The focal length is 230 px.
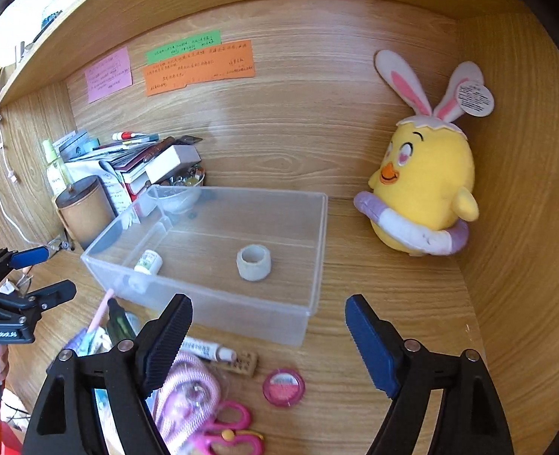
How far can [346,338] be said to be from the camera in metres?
0.20

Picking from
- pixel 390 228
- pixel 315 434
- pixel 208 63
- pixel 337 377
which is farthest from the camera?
pixel 208 63

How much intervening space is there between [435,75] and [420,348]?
0.36 metres

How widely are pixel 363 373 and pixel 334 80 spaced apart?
14.27 inches

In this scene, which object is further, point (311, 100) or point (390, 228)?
point (311, 100)

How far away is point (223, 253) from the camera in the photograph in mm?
301

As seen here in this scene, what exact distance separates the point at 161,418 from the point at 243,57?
1.434 feet

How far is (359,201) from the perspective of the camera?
272mm

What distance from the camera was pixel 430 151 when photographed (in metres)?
0.20

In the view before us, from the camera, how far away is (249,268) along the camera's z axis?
24.8cm

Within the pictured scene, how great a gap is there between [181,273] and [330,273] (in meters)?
0.19

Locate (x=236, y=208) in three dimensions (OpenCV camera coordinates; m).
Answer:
(-0.057, -0.026, 0.304)

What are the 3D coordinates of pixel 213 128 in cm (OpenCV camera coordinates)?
(-11.0, -17.0, 36.0)

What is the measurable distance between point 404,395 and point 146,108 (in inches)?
19.47

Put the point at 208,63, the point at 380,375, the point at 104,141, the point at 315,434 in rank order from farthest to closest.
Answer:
the point at 104,141
the point at 208,63
the point at 315,434
the point at 380,375

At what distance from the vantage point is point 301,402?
0.15m

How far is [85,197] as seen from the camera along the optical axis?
25.6 centimetres

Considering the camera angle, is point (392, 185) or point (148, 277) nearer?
point (148, 277)

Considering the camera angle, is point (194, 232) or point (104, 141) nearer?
point (194, 232)

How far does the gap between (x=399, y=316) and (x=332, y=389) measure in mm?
107

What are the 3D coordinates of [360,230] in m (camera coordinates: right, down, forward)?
(0.119, 0.003, 0.329)

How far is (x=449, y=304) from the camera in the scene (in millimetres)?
212

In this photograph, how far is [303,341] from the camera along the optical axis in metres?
0.20
